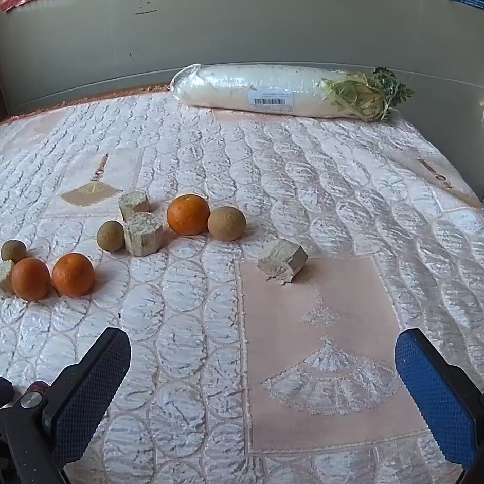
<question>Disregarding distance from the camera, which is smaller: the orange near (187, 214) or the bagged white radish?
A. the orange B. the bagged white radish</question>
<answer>A</answer>
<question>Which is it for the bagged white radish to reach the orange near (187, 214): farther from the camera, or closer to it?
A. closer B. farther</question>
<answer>A</answer>
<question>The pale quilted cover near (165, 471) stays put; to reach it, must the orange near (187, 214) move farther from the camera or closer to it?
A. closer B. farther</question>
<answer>A</answer>
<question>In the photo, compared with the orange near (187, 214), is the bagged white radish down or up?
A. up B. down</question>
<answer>A</answer>
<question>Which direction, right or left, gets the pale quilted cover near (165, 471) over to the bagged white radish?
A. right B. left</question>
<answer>A</answer>
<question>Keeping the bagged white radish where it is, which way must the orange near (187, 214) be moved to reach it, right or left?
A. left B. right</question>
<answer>B</answer>
